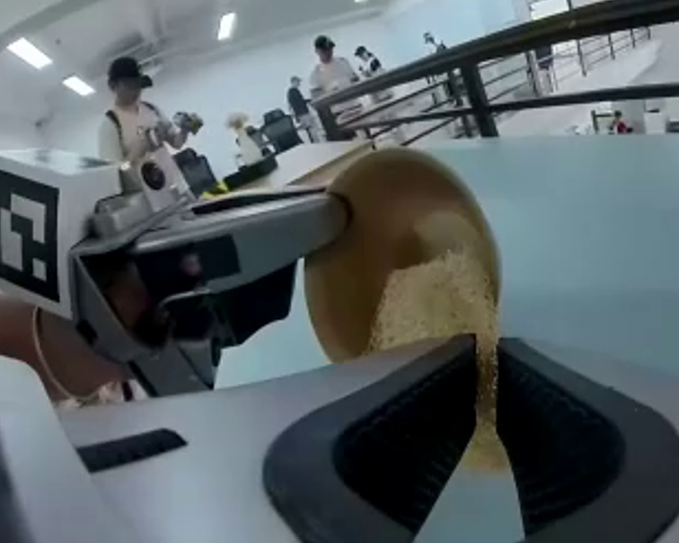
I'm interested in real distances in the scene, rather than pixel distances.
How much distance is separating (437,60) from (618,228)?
38.03 inches

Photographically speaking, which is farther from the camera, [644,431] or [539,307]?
[539,307]

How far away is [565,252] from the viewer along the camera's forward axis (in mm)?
315

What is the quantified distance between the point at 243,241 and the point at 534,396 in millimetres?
133

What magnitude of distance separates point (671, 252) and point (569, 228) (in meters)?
0.133

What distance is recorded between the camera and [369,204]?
177 millimetres

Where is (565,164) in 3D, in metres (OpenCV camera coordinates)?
(0.386, -0.175, 0.468)

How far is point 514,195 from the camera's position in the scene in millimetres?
474

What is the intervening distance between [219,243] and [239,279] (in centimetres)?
1.9

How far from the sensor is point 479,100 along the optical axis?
3.068ft

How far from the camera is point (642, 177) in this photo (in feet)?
1.054

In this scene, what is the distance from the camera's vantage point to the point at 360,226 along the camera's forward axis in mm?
184

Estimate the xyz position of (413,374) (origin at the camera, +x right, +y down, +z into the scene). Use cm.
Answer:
(1.9, 2.9, 9.5)

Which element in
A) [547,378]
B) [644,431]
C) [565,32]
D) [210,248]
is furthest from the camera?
[565,32]

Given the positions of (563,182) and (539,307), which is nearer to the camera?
(539,307)

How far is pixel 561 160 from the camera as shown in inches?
19.22

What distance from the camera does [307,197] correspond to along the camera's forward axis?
17.6cm

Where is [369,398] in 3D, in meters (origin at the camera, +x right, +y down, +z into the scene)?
(0.006, 0.031, 0.086)

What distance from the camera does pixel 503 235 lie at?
1.342 ft

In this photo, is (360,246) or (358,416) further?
(360,246)

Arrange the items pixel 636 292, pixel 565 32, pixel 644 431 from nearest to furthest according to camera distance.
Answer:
pixel 644 431, pixel 636 292, pixel 565 32

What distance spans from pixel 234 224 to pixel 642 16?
819 mm

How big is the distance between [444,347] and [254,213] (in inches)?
4.19
